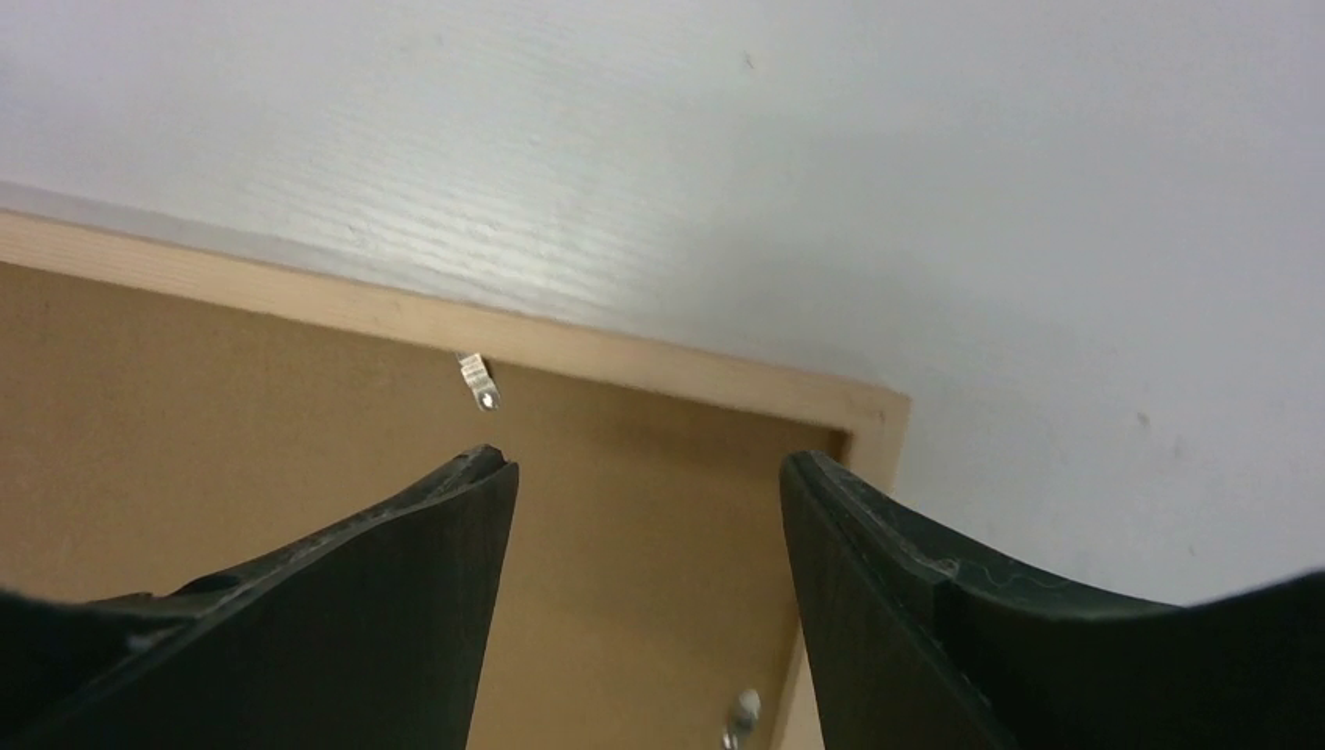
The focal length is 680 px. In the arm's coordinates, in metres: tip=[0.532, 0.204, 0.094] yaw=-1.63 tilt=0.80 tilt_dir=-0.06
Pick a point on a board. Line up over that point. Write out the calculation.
Board: at (188, 407)
Spot straight below the gripper: (648, 414)
Error right in the picture ≈ -0.150 m
Error up in the picture ≈ 0.003 m
Picture right, in the arm's axes = (cos(yaw), sin(yaw)) = (cos(-1.63), sin(-1.63)) = (-0.059, -0.998)
Picture up, in the arm's axes = (-sin(yaw), cos(yaw)) = (0.998, -0.059)
Move = error right × picture right + error up × picture up = -0.150 × (-0.059, -0.998) + 0.003 × (0.998, -0.059) = (0.012, 0.150) m
New position = tip + move = (0.532, 0.204) + (0.012, 0.150) = (0.544, 0.354) m
Length of the move = √(0.012² + 0.150²) = 0.150 m
Lined up before moving (within 0.02 m)? 0.150 ≥ 0.02, so no
